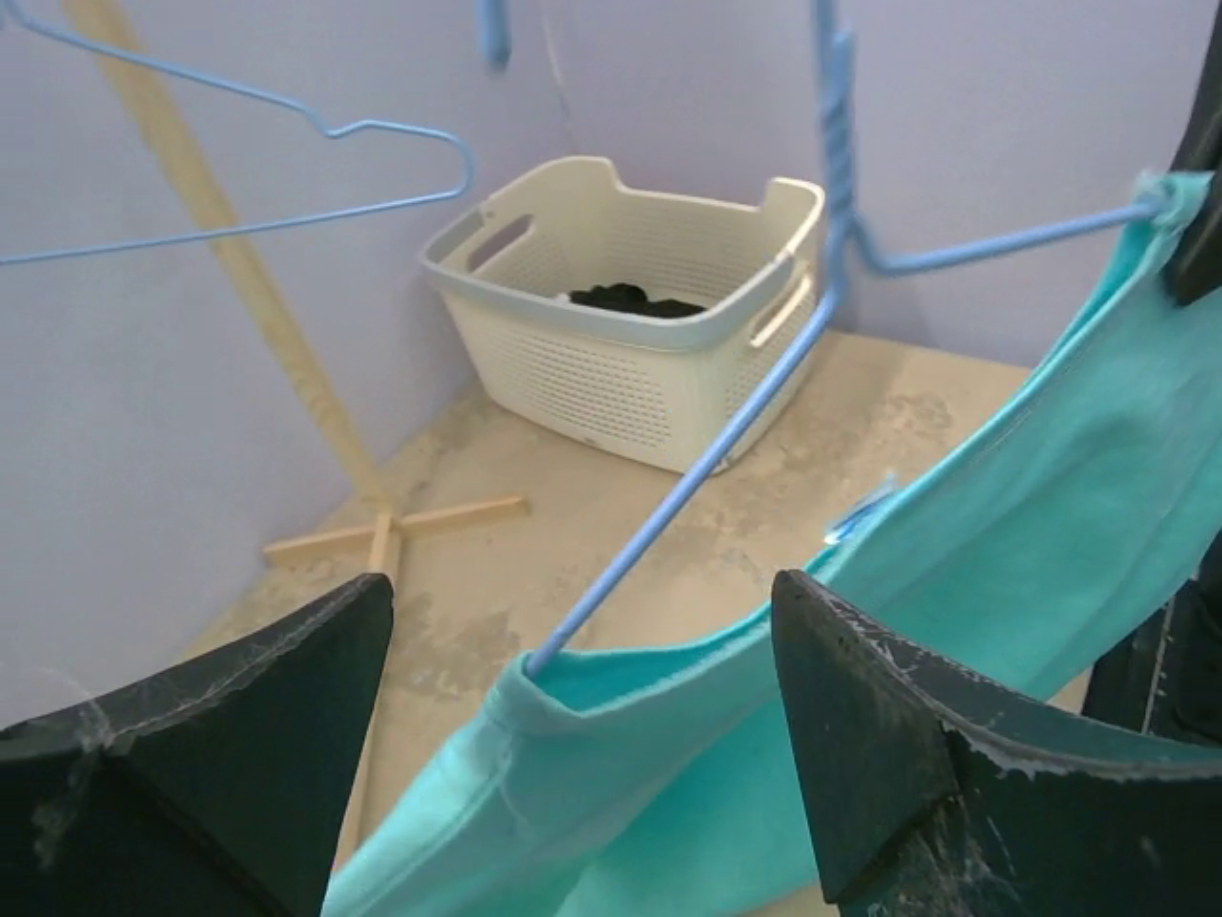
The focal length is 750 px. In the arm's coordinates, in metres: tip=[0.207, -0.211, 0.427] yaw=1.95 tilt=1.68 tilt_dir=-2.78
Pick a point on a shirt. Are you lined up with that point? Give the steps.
Shirt: at (993, 554)
Spot straight below the gripper: below the picture
Error right in the picture ~ 0.119 m
Error up in the picture ~ 0.074 m
Picture right, in the arm's axes = (cos(yaw), sin(yaw)) = (cos(1.95), sin(1.95)) = (-0.370, 0.929)
Picture up, in the arm's axes = (-sin(yaw), cos(yaw)) = (-0.929, -0.370)
Move = error right * picture right + error up * picture up = 0.119 * (-0.370, 0.929) + 0.074 * (-0.929, -0.370) = (-0.113, 0.083) m
New position = tip + move = (0.207, -0.211) + (-0.113, 0.083) = (0.094, -0.128) m
Length of the move = sqrt((-0.113)**2 + 0.083**2) = 0.140 m
Lined up (within 0.02 m)? 0.140 >= 0.02, so no
